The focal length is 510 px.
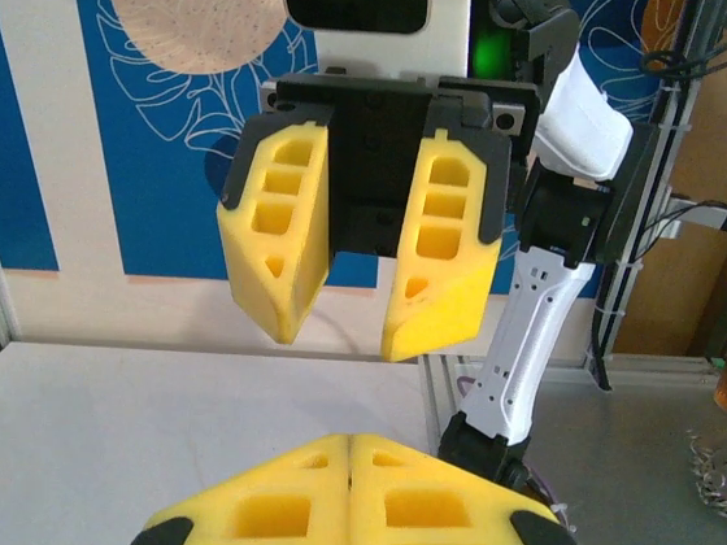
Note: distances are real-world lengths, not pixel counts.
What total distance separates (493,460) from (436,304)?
440mm

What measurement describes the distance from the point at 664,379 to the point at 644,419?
0.411 feet

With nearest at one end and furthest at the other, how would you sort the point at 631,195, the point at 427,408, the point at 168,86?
the point at 631,195, the point at 168,86, the point at 427,408

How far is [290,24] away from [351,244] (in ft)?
1.837

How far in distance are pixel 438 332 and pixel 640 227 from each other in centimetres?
73.2

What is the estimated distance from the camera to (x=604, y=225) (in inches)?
17.59

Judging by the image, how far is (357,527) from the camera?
0.064 metres

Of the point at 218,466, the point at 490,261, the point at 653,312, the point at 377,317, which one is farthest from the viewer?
the point at 653,312

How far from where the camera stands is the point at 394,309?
0.124m

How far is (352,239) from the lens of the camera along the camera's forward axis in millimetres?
200

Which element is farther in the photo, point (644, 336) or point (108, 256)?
point (644, 336)

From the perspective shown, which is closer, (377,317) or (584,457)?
(584,457)

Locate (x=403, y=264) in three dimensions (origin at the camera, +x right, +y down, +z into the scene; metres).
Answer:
(0.010, -0.002, 0.130)

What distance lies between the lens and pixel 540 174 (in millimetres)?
444

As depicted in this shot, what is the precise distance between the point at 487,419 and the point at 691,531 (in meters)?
0.318

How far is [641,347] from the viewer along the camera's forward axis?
112.4 cm

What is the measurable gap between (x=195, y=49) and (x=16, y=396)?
573 mm

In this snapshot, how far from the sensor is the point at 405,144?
6.81 inches

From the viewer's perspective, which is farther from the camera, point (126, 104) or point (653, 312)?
point (653, 312)

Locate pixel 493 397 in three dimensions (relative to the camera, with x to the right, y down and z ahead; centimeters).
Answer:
(13.0, 12.5, 51.4)

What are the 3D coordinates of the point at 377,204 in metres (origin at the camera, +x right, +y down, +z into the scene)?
(0.005, -0.025, 0.190)

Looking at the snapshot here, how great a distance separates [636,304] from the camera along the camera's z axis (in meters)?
1.072

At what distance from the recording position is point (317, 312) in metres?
0.854
